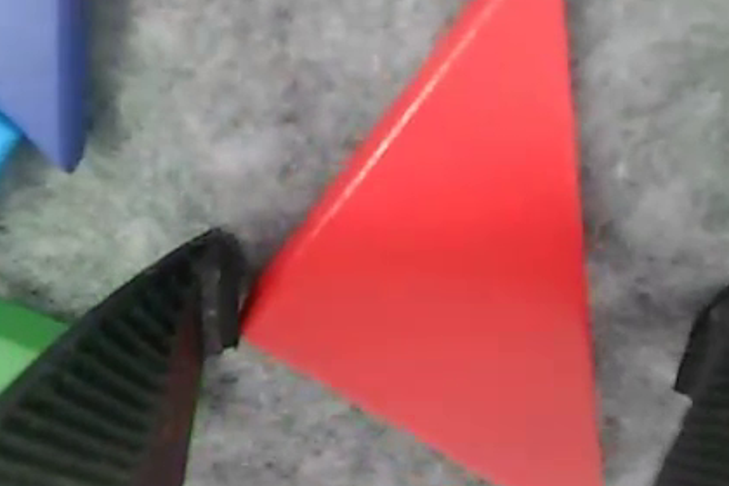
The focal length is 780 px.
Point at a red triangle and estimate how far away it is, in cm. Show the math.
Location: (426, 292)
Edge pixels: (279, 255), (582, 230)
Size in the image = √((582 - 279)² + (255 - 230)²) = 304 px
Real size ≈ 4.4 cm
Depth = focal length × real size / size in the image = 780 × 4.4 / 304 = 11.3 cm
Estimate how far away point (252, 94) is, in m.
0.111
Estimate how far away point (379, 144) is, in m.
0.107
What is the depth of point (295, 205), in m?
0.119
